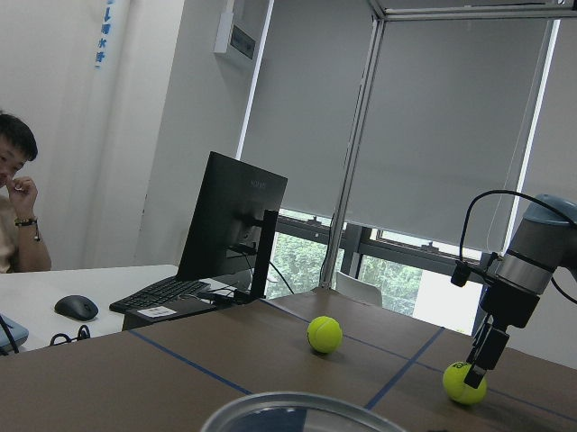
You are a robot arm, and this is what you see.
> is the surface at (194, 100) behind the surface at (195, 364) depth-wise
Yes
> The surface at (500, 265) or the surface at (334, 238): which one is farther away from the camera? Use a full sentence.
Of the pair the surface at (500, 265) and the surface at (334, 238), the one farther out is the surface at (334, 238).
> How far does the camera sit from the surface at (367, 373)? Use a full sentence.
Measured from the camera, the surface at (367, 373) is 0.8 metres away.
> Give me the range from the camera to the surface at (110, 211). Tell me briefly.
The surface at (110, 211) is at a depth of 2.2 metres.
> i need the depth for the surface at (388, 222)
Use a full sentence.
Relative to the camera, the surface at (388, 222) sits at a depth of 2.4 metres.
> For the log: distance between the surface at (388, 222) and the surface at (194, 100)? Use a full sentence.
Measured point to point, the surface at (388, 222) and the surface at (194, 100) are 1.3 metres apart.
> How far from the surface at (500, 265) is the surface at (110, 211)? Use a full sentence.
As the crow flies, the surface at (110, 211) to the surface at (500, 265) is 2.0 metres.
